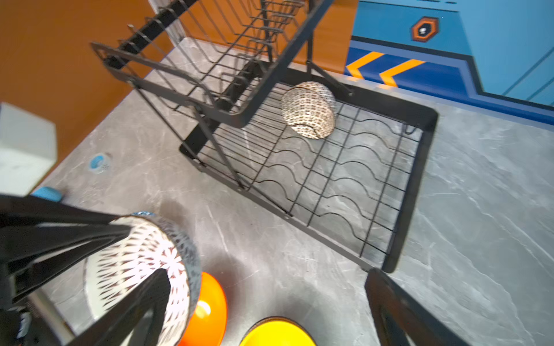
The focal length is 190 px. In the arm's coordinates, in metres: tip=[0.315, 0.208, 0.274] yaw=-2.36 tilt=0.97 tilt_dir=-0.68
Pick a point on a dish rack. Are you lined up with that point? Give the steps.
Dish rack: pixel (339, 184)
Where the gripper would land, going straight down: (295, 282)
Gap right in the image ≈ 0.093 m
Gap up in the image ≈ 0.155 m
Image right, in the arm's axes = (cos(yaw), sin(yaw)) = (cos(-2.36), sin(-2.36)) = (-0.710, -0.704)
Image up, in the arm's axes = (-sin(yaw), cos(yaw)) = (0.704, -0.710)
Move = gap right * image right + gap up * image up = 0.093 * (-0.710, -0.704) + 0.155 * (0.704, -0.710) = (0.043, -0.176) m
Goal = tip + move = (0.315, 0.208) + (0.043, -0.176) = (0.358, 0.032) m
Distance to move = sqrt(0.043^2 + (-0.176)^2) = 0.181 m
Lined up (within 0.02 m)? 0.181 >= 0.02, so no
